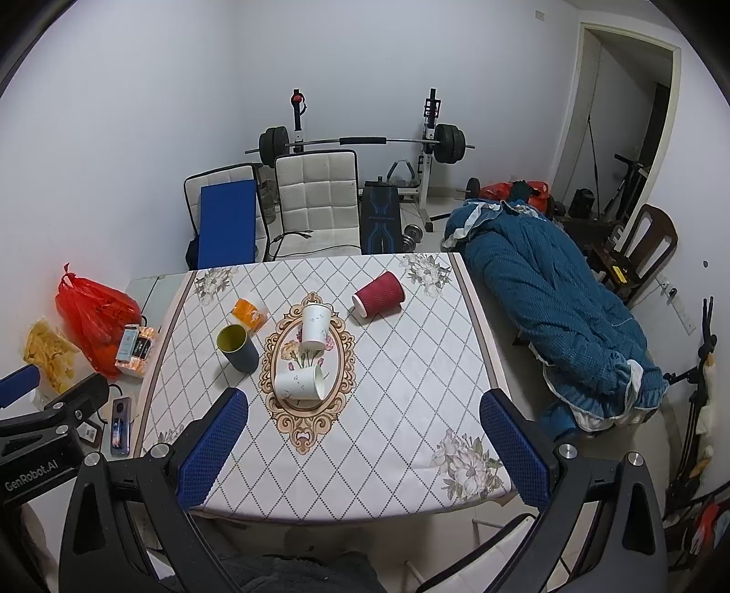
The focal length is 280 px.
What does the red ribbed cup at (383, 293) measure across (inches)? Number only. 2.9
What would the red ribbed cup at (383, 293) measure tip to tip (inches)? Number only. 4.8
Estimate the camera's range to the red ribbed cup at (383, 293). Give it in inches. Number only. 25.9
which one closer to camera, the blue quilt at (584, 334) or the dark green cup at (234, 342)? dark green cup
